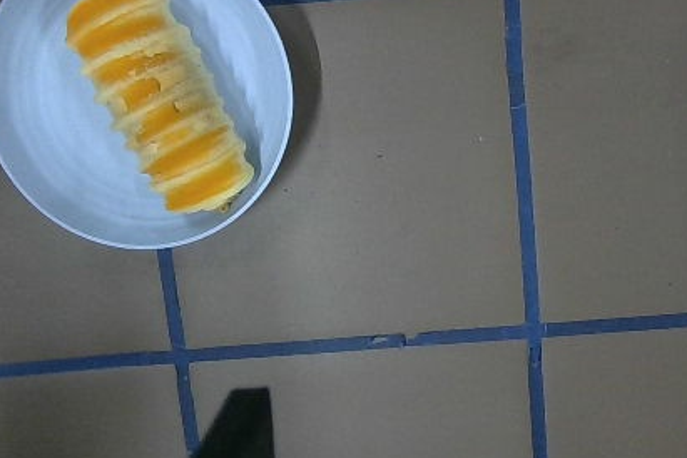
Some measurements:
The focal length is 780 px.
Quick one: lateral offset from the jaws to the plate at (57, 146)? (in centimeters)
=> 27.1 left
Tool tip moves 50cm along its heading. Still short of the plate at (57, 146) afterwards?
=> No
From the wrist camera's point of view, how high or low is the plate at (57, 146) relative to the gripper's aim? (in centimeters)
=> 0.1 up
